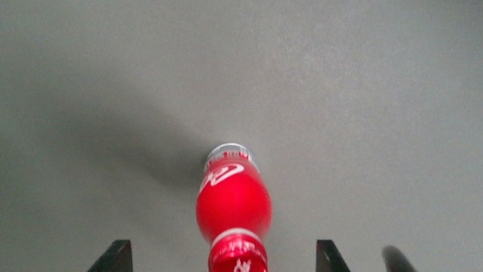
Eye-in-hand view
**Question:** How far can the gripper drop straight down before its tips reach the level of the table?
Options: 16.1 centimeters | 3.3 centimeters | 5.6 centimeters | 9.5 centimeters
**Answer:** 16.1 centimeters

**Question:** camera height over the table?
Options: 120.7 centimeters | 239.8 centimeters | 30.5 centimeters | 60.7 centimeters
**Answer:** 30.5 centimeters

